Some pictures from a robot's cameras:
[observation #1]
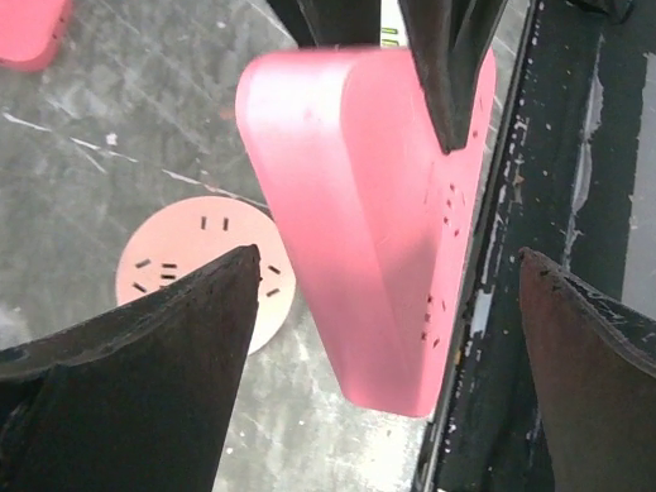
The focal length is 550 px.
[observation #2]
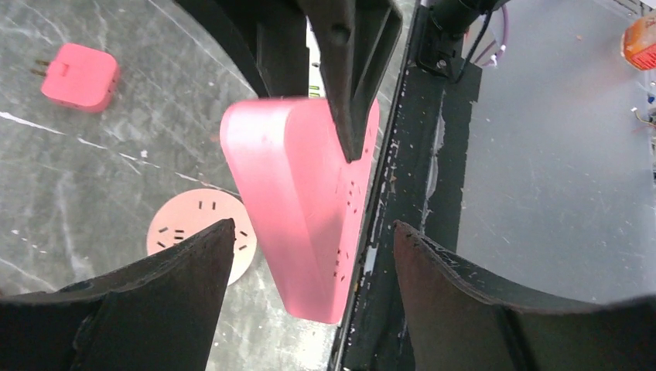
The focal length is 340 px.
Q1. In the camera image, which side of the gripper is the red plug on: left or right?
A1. left

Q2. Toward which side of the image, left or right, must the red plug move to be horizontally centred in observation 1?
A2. right

